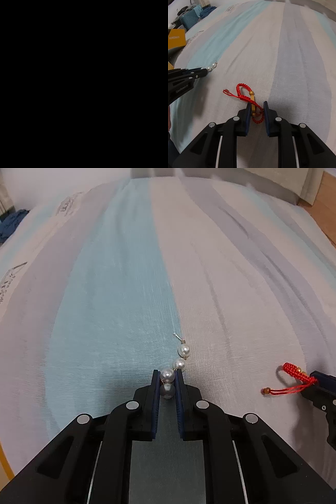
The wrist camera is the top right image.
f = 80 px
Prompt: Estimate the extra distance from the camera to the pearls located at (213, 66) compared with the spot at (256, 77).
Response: Roughly 0.029 meters.

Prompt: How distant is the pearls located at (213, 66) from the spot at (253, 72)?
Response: Roughly 0.105 meters.

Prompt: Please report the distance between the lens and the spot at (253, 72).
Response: Roughly 0.161 meters.

